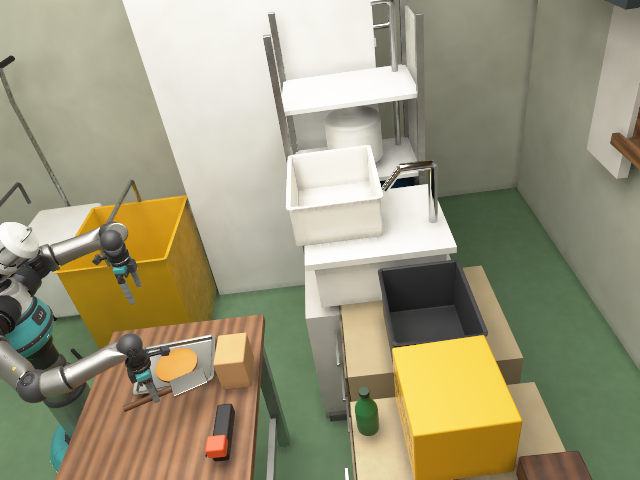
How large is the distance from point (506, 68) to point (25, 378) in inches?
124.94

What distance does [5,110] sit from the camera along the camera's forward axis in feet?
11.207

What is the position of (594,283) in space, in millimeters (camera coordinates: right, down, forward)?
(1503, 238, 2833)

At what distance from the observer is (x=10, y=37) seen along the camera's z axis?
3149 mm

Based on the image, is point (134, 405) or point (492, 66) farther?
point (492, 66)

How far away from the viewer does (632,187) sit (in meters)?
2.348

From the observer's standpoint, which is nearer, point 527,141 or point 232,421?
point 232,421

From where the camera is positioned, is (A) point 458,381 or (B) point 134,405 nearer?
(A) point 458,381

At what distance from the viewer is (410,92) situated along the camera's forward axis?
213.8 cm

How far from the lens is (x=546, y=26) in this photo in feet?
9.940

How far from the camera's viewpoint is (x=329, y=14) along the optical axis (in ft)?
7.743

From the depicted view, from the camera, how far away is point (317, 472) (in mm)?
2283

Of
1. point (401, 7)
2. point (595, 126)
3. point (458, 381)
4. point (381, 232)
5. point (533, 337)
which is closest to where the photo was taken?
point (458, 381)

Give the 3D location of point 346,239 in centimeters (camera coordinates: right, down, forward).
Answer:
(10.2, -0.2, 199.3)

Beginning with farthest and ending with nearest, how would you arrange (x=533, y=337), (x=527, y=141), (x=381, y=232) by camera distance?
(x=527, y=141)
(x=533, y=337)
(x=381, y=232)

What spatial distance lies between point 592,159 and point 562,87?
0.506m

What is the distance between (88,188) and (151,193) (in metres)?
0.450

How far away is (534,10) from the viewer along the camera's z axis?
3.155m

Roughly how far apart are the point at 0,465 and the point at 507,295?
2799 millimetres

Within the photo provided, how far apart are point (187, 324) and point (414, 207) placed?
1.020 meters

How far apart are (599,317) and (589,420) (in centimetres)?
67.7

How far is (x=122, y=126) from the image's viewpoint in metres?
3.507

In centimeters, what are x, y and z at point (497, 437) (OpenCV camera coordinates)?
(46.0, 51.2, 134.1)
